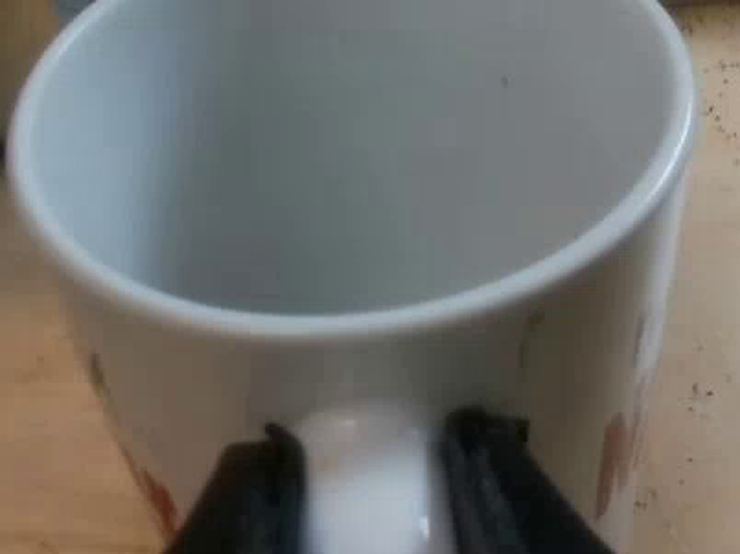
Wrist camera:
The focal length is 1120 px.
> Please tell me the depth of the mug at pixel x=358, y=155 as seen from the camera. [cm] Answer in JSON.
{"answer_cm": 17.9}
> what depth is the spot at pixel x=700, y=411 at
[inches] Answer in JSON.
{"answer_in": 8.8}
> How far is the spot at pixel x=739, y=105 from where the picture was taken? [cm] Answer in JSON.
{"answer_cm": 27.5}
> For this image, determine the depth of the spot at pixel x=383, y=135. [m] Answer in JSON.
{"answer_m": 0.177}
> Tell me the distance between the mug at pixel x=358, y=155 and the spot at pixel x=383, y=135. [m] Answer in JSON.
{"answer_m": 0.006}
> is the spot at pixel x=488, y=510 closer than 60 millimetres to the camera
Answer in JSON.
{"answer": false}
